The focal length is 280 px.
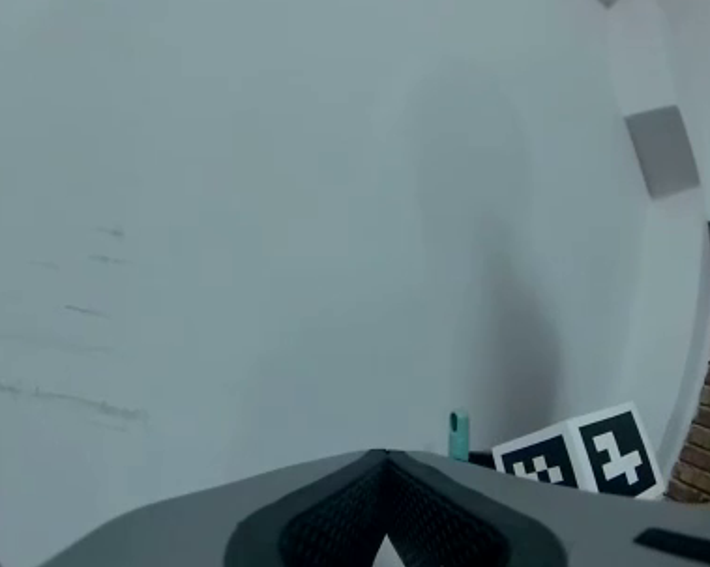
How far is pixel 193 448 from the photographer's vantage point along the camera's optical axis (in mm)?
279

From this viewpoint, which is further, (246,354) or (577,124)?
(577,124)

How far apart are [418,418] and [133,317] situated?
14.41 inches

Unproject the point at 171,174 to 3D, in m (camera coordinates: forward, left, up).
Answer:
(0.263, 0.189, 0.115)

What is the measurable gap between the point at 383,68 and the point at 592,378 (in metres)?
0.679

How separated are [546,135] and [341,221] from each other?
38.2 centimetres

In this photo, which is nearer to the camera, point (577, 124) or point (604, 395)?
point (577, 124)

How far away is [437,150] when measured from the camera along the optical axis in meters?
0.338

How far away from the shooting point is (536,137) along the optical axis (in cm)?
38.3

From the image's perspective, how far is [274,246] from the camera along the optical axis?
29.6cm

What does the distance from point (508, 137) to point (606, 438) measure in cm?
41.0

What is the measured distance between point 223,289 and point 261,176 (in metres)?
0.123

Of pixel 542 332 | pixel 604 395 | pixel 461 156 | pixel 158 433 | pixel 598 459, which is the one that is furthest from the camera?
pixel 604 395

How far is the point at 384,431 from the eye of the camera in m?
0.339

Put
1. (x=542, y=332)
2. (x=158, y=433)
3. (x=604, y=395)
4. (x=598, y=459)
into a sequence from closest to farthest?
(x=598, y=459), (x=158, y=433), (x=542, y=332), (x=604, y=395)

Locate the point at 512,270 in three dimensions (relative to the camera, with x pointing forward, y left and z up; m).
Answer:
(0.380, -0.230, 0.023)

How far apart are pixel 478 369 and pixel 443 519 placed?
35.3cm

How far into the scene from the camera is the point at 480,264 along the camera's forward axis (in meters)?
0.364

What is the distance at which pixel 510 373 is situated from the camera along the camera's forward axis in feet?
1.286

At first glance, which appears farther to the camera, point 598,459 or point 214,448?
point 214,448

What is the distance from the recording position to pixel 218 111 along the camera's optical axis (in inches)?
10.64

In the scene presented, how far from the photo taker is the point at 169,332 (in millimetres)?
271

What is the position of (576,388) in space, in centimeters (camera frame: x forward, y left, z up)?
(44.4, -44.2, -20.3)
